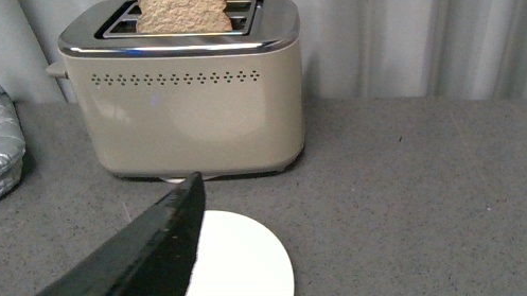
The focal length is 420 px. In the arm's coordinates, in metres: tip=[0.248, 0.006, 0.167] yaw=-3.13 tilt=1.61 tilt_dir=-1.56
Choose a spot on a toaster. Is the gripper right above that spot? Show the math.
Toaster: at (188, 100)
Where the gripper would land: below the image
Error right in the image ≈ -0.156 m
Error up in the image ≈ 0.308 m
Image right, in the arm's axes = (cos(yaw), sin(yaw)) = (cos(-3.13), sin(-3.13)) = (-1.000, -0.012)
Image up, in the arm's axes = (-sin(yaw), cos(yaw)) = (0.012, -1.000)
Move = error right × image right + error up × image up = -0.156 × (-1.000, -0.012) + 0.308 × (0.012, -1.000) = (0.160, -0.306) m
Goal = tip + move = (0.248, 0.006) + (0.160, -0.306) = (0.408, -0.300) m
Length of the move = √(0.160² + (-0.306)²) = 0.345 m
Lined up (within 0.02 m)? 0.345 ≥ 0.02, so no
